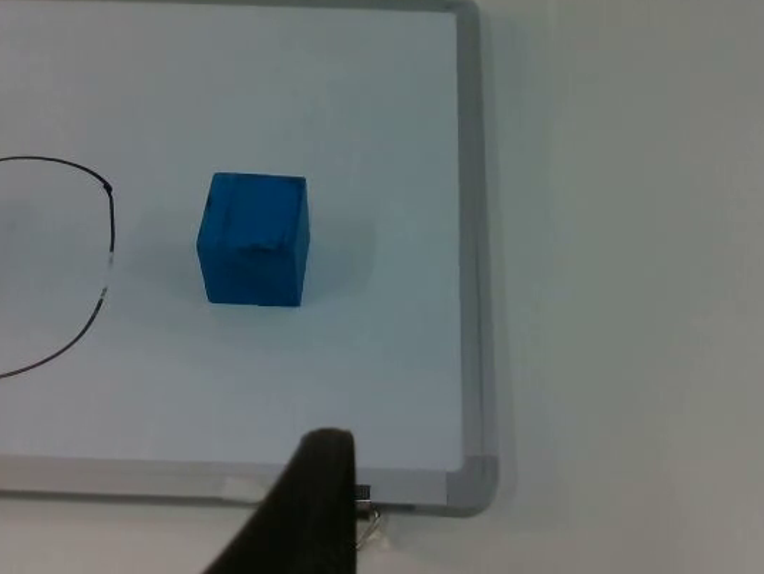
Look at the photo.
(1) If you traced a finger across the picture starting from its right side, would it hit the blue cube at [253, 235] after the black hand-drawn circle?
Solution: No
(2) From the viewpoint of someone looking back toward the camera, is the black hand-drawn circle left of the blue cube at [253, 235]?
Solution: No
